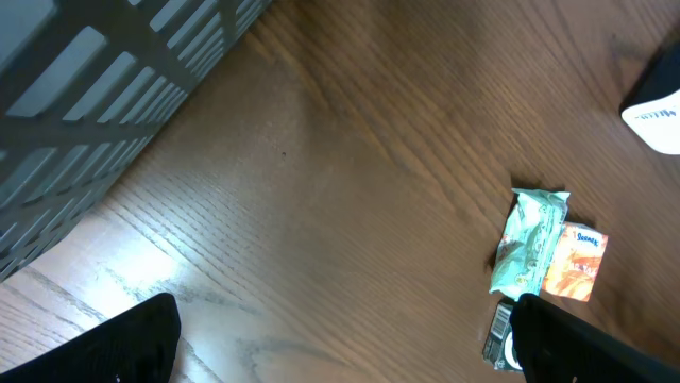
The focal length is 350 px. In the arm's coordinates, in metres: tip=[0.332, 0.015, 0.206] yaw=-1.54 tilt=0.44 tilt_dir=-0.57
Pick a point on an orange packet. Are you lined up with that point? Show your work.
Orange packet: at (581, 244)
Going straight down, the gripper lands at: (278, 207)
Offset right in the picture ≈ 0.301 m
Offset up in the picture ≈ -0.041 m
Picture right, in the arm's axes = (cos(yaw), sin(yaw)) = (cos(-1.54), sin(-1.54)) = (0.031, -1.000)
Picture up, in the arm's axes = (-sin(yaw), cos(yaw)) = (1.000, 0.031)
Move = offset right * picture right + offset up * picture up = 0.301 * (0.031, -1.000) + (-0.041) * (1.000, 0.031) = (-0.032, -0.302) m
Goal = tip + move = (0.332, 0.015) + (-0.032, -0.302) = (0.300, -0.287) m
Distance to move = sqrt((-0.032)^2 + (-0.302)^2) = 0.304 m
Lined up (within 0.02 m)? 0.304 >= 0.02, so no
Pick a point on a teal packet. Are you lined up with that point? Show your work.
Teal packet: at (532, 232)
Going straight down, the gripper lands at: (278, 207)
Offset right in the picture ≈ 0.239 m
Offset up in the picture ≈ -0.026 m
Picture right, in the arm's axes = (cos(yaw), sin(yaw)) = (cos(-1.54), sin(-1.54)) = (0.031, -1.000)
Picture up, in the arm's axes = (-sin(yaw), cos(yaw)) = (1.000, 0.031)
Move = offset right * picture right + offset up * picture up = 0.239 * (0.031, -1.000) + (-0.026) * (1.000, 0.031) = (-0.019, -0.240) m
Goal = tip + move = (0.332, 0.015) + (-0.019, -0.240) = (0.313, -0.225) m
Distance to move = sqrt((-0.019)^2 + (-0.240)^2) = 0.241 m
Lined up (within 0.02 m)? 0.241 >= 0.02, so no
